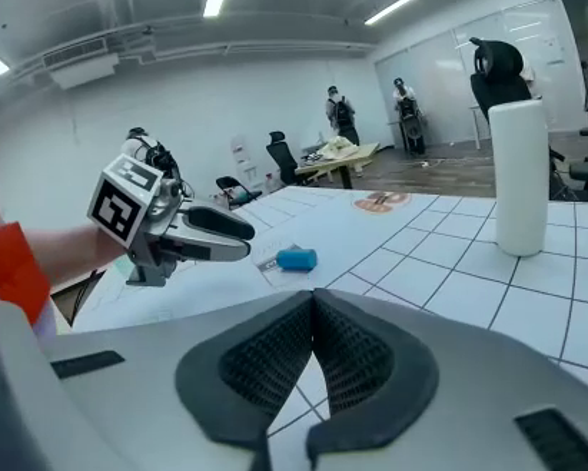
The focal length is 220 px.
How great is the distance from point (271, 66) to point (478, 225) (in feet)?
14.914

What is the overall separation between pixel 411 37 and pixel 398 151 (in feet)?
9.109

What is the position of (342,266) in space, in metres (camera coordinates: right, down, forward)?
(0.071, 0.048, 0.322)

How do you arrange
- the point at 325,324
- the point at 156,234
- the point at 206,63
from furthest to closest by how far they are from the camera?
1. the point at 206,63
2. the point at 156,234
3. the point at 325,324

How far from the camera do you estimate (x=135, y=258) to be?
0.232 meters

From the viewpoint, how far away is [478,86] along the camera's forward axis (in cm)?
42.9

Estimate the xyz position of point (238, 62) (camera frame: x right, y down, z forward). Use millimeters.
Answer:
(-1130, -3104, 3121)

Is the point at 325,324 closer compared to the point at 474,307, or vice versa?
the point at 325,324

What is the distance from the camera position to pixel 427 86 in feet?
11.433

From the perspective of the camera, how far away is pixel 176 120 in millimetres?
3013

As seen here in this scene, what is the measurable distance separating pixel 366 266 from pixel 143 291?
0.466 m

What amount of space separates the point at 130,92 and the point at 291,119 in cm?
291.5

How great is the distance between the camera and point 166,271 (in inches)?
10.85

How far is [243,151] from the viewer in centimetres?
355.5

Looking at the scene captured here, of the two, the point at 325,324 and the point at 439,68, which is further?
the point at 439,68

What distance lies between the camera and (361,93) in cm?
428.5

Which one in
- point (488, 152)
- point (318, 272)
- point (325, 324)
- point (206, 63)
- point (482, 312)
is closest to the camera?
point (325, 324)

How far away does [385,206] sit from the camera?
449 mm

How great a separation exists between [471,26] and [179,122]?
18.826ft

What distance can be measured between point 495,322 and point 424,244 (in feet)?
0.520

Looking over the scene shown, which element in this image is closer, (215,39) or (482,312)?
(482,312)

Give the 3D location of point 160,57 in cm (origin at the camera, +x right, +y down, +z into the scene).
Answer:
(-212.8, -251.0, 230.5)

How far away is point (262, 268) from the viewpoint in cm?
39.8
